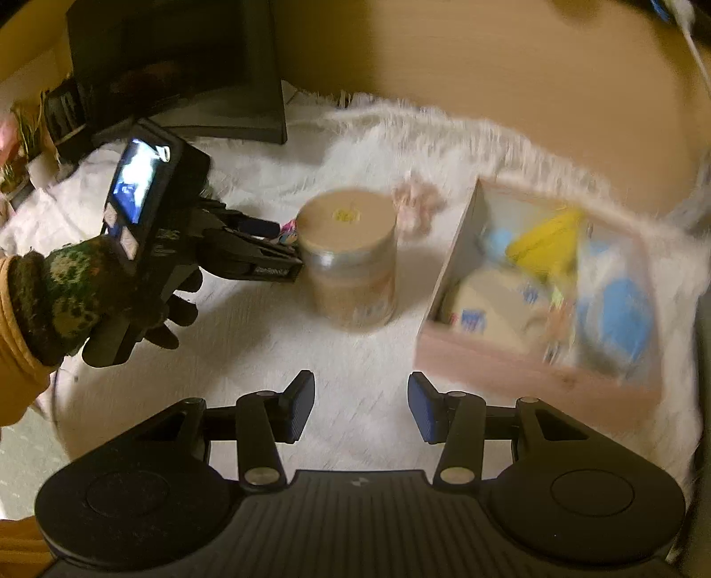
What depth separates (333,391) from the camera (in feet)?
0.851

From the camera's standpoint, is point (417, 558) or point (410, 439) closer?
point (417, 558)

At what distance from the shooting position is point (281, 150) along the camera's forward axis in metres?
0.430

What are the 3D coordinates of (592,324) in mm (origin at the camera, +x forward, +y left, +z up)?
(214, -185, -23)

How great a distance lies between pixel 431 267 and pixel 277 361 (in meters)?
0.175

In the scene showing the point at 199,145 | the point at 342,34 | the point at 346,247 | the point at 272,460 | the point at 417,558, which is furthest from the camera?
the point at 199,145

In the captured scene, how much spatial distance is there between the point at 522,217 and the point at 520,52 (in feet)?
0.669

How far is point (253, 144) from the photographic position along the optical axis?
449 mm

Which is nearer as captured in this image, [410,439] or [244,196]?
[410,439]

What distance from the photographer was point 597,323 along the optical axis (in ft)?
0.695

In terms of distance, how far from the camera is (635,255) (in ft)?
0.834

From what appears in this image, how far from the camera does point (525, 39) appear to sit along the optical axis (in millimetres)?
252

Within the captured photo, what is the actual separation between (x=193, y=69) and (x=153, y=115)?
16.8cm

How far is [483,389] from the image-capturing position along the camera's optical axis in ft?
0.800

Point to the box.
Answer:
[533, 369]

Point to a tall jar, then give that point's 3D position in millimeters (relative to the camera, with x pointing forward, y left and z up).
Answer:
(350, 262), at (225, 6, 22)

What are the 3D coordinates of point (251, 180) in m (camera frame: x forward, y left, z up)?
(0.438, 0.158, 0.167)

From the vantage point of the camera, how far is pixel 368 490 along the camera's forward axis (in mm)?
52

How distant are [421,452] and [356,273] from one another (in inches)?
5.61
